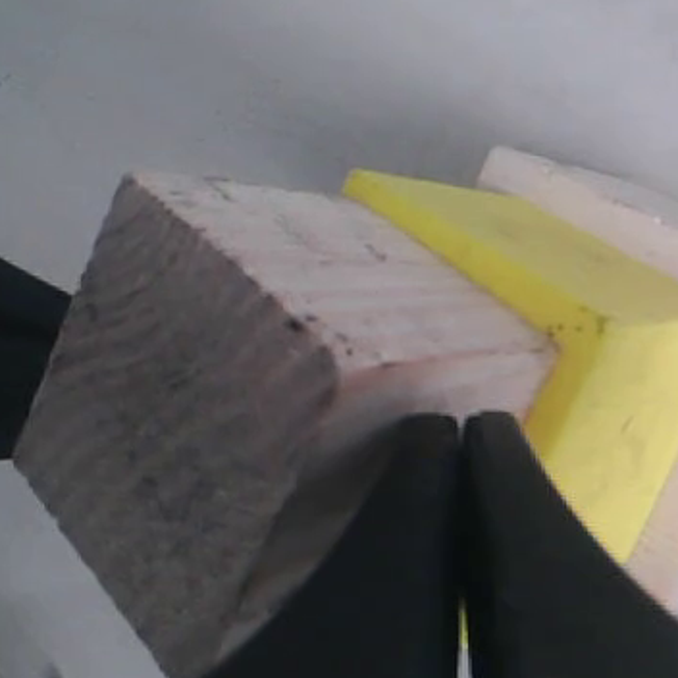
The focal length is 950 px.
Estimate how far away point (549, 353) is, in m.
0.145
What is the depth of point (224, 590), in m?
0.116
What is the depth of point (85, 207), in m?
0.475
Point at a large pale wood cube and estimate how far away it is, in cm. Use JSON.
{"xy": [253, 330], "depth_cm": 11.8}
